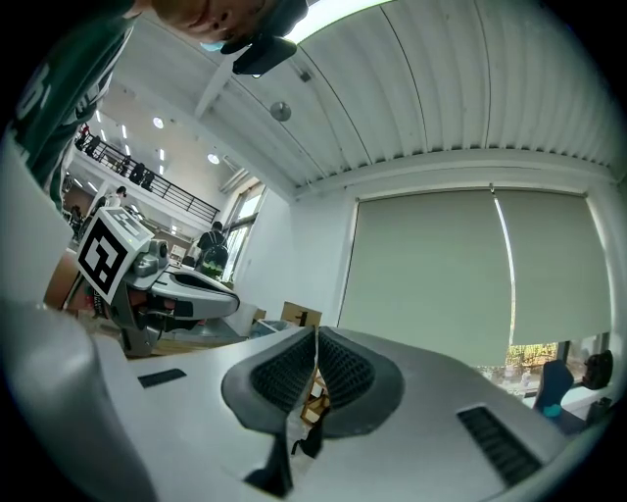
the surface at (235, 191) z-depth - 21.6 ft
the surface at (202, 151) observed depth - 18.1 ft
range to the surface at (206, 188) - 20.1 ft
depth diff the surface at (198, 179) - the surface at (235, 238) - 2.7 ft
